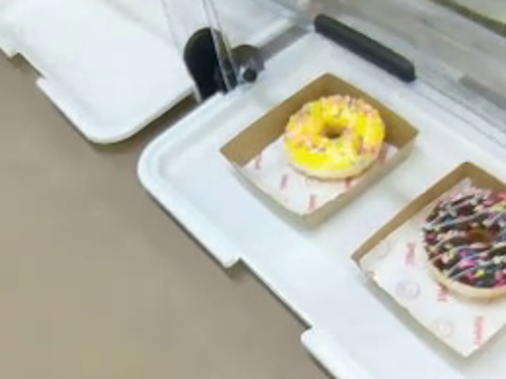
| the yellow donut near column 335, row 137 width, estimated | 0.091 m |
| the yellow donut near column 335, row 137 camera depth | 0.646 m |
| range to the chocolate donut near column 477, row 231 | 0.523 m |
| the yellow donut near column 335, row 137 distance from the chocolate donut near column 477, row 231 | 0.178 m |
